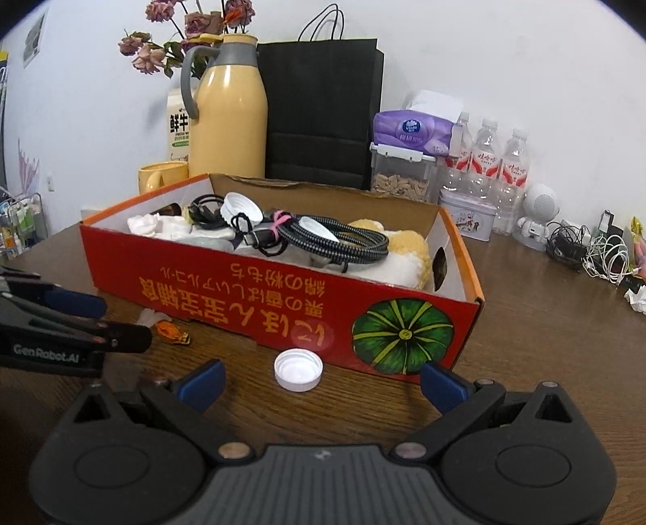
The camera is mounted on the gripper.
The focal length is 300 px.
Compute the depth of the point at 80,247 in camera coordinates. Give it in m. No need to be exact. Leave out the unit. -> 0.32
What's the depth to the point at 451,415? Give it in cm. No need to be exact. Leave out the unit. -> 7
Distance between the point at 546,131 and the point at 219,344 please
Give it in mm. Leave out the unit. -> 690
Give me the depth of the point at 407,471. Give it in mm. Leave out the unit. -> 49
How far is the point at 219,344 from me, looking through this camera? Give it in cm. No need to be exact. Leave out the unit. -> 20
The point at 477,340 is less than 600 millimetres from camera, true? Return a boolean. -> true
